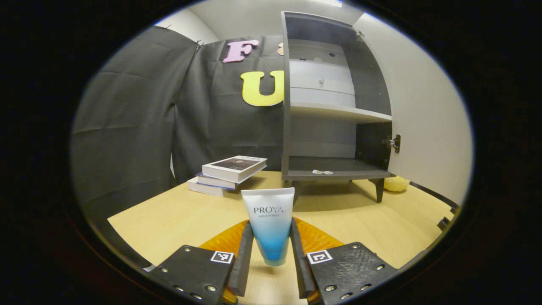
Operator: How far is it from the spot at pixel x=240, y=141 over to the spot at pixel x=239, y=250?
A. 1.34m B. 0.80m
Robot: B
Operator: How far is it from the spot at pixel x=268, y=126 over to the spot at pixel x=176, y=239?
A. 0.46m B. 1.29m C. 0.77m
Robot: C
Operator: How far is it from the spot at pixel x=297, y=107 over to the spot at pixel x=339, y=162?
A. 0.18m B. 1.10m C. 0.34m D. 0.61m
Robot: C
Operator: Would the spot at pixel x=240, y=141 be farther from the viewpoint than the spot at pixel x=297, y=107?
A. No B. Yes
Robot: B
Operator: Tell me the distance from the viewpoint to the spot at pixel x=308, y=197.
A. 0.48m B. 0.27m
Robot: A
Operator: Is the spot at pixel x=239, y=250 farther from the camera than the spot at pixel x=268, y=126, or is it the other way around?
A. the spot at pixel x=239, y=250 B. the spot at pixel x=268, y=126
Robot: B
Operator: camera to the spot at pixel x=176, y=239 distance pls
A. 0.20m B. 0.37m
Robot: A
